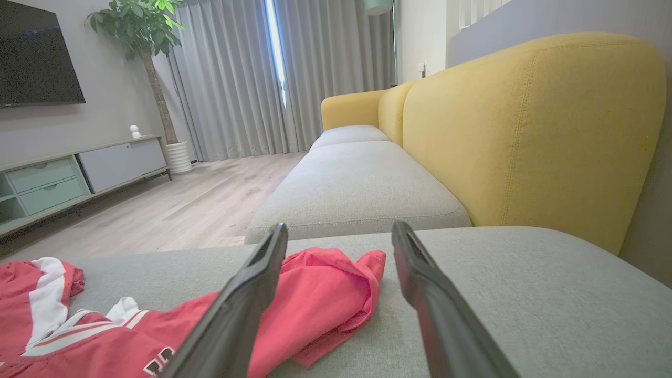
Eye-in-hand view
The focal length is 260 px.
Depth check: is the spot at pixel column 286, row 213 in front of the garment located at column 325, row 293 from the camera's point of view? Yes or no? no
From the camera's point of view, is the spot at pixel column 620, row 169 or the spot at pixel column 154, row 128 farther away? spot at pixel column 154, row 128
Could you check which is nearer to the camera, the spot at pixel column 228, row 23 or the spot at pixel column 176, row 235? spot at pixel column 176, row 235
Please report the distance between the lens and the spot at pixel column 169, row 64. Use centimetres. 333.8
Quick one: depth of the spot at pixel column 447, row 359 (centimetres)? 6.2
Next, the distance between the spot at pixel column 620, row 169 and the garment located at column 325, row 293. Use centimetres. 62.1
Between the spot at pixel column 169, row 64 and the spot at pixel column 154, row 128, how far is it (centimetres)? 100.5
